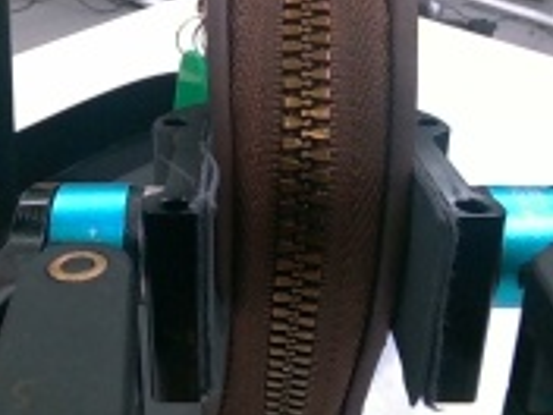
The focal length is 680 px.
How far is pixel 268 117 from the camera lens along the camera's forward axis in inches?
3.35

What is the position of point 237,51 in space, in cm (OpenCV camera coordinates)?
(-0.5, -2.0, 8.6)

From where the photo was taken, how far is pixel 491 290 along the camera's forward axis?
8.2 centimetres

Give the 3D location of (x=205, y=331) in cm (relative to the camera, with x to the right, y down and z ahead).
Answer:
(-0.9, 1.6, 8.9)

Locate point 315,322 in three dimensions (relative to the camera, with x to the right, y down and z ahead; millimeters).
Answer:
(5, 15, 94)

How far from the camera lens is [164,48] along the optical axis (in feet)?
1.427

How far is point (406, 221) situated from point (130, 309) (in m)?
0.039

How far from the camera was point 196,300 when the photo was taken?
0.086 meters

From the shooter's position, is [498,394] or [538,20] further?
[538,20]

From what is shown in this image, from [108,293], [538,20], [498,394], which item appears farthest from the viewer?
[538,20]

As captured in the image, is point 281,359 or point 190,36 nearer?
point 281,359

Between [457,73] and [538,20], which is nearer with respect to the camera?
[457,73]

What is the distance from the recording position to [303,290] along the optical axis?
9.3 cm

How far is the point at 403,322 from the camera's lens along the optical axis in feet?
0.310

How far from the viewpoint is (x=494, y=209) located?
0.079m

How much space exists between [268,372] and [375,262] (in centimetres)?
2.2

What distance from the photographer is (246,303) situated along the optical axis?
0.093 metres

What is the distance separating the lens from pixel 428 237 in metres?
0.084

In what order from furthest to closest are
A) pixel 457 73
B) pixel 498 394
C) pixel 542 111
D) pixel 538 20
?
pixel 538 20, pixel 457 73, pixel 542 111, pixel 498 394

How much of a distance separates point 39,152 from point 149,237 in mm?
206

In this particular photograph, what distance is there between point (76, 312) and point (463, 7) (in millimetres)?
2750
